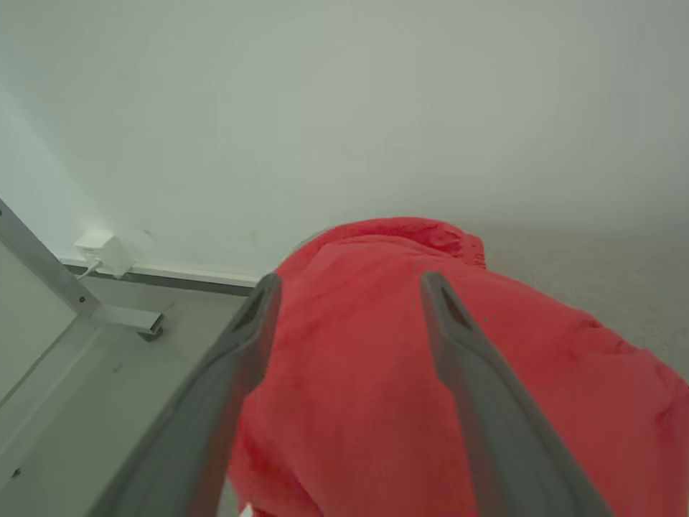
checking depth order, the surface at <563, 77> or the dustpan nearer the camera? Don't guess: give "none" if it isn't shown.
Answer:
none
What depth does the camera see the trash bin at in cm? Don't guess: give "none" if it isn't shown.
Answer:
none
Along the viewing direction, how far away is the white wall box in cm? Don't guess: give "none" if it isn't shown.
Answer:
75.3 cm
Give the depth of the surface at <453, 75> relative to the camera. Use cm.
Answer:
38.8 cm
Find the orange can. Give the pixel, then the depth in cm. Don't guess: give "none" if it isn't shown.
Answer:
none
Depth to the metal frame leg, please. Use cm. Don't guess: give "none" if it isn't shown.
Answer:
63.3 cm
